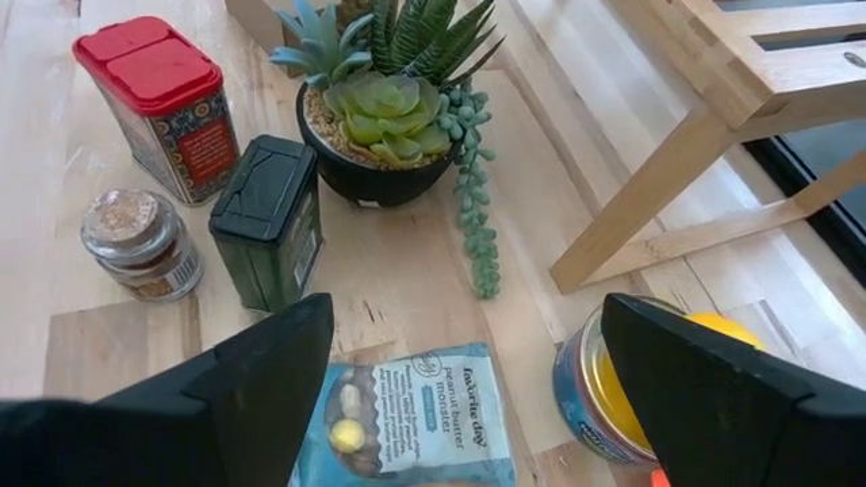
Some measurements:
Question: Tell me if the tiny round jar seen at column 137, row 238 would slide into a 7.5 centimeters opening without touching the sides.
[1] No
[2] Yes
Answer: [2]

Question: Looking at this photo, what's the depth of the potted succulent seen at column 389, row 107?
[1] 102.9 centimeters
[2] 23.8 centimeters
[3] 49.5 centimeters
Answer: [2]

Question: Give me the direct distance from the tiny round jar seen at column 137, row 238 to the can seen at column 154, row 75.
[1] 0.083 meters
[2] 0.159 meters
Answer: [1]

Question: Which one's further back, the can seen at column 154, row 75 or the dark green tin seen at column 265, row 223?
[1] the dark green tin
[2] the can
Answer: [2]

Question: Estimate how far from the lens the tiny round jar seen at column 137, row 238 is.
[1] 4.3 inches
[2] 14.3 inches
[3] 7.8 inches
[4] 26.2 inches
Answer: [3]

